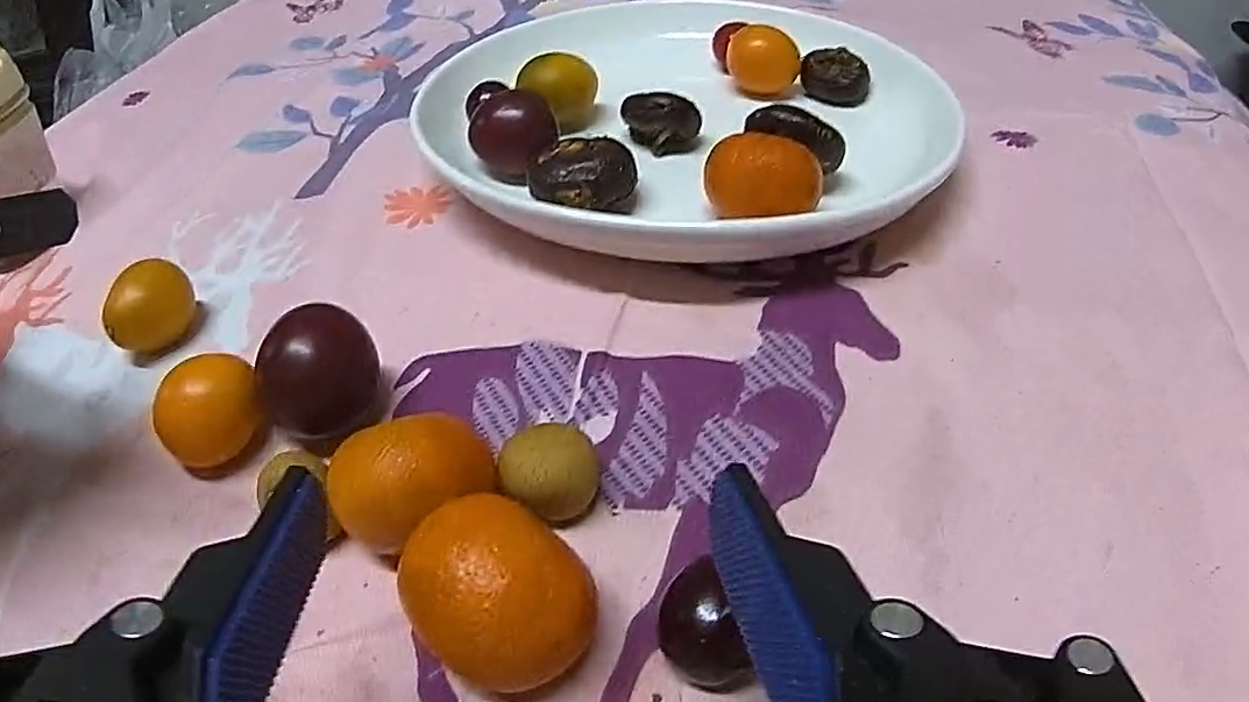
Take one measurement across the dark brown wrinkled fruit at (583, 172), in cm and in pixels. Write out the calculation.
Physical span ≈ 4.1 cm
Opposite edges: (529, 168), (637, 176)
Span in pixels = √((637 - 529)² + (176 - 168)²) = 108 px
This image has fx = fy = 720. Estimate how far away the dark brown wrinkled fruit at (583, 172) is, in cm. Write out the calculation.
Depth = focal length × physical span / span in pixels = 720 × 4.1 / 108 = 27.3 cm
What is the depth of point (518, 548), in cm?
13.7
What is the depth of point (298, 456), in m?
0.189
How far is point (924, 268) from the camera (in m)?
0.234
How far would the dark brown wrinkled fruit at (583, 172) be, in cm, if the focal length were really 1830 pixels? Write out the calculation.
Depth = focal length × physical span / span in pixels = 1830 × 4.1 / 108 = 69.5 cm
